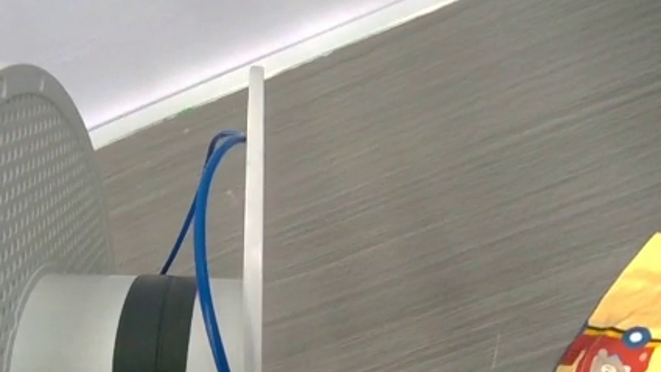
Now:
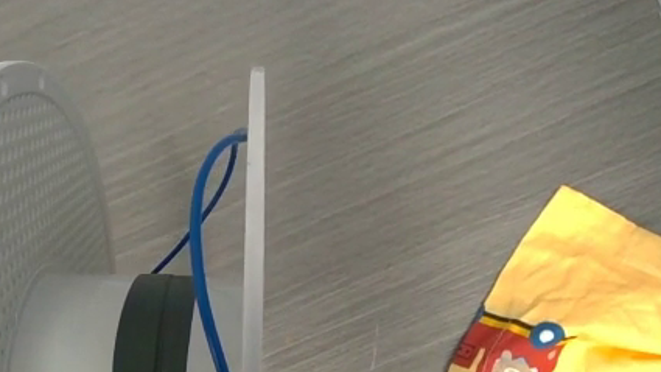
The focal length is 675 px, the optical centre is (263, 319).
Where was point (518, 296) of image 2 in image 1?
[615, 311]
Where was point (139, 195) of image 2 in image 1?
[322, 232]
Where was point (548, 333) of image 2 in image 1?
[637, 335]
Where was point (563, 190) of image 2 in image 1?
[658, 236]
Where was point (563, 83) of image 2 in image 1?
[658, 157]
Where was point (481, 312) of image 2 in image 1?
[585, 326]
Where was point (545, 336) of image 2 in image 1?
[634, 337]
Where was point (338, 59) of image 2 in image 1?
[476, 141]
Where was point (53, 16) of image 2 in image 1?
[274, 113]
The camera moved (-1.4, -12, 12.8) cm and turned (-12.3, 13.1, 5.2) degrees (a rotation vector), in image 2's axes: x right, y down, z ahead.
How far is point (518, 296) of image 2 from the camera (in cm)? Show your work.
In image 1: (615, 311)
Lens distortion: small
Corrected for the turn = (615, 311) rotated by (12.3, -13.1, -5.2) degrees = (435, 146)
Shift in y = 146 - 296 = -150 px
Pixels from centre = 146 - 319 = -173 px
Depth = (focal length * move down - pixels from centre * move ahead) / shift = (675 * (-12) - (-173) * 12.8) / (-150) = (-8100 - (-2214.4)) / (-150) = -5885.6 / (-150) = 39.2 cm
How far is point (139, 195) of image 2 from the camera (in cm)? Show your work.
In image 1: (322, 232)
Lens distortion: small
Corrected for the turn = (322, 232) rotated by (12.3, -13.1, -5.2) degrees = (150, 78)
Shift in y = 78 - 195 = -117 px
Pixels from centre = 78 - 319 = -241 px
Depth = (focal length * move down - pixels from centre * move ahead) / shift = (675 * (-12) - (-241) * 12.8) / (-117) = (-8100 - (-3084.8)) / (-117) = -5015.2 / (-117) = 42.9 cm
